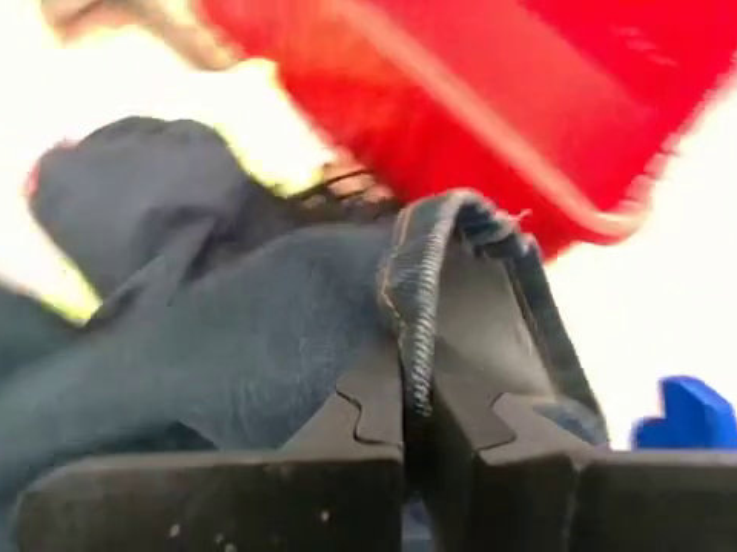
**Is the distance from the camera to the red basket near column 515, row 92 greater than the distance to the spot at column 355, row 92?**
Yes

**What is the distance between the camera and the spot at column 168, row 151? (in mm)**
399 mm

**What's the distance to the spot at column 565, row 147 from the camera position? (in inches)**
25.3 in

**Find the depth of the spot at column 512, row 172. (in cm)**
38.9 cm

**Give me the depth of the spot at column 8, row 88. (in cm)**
53.5 cm

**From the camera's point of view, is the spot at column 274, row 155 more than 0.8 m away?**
No

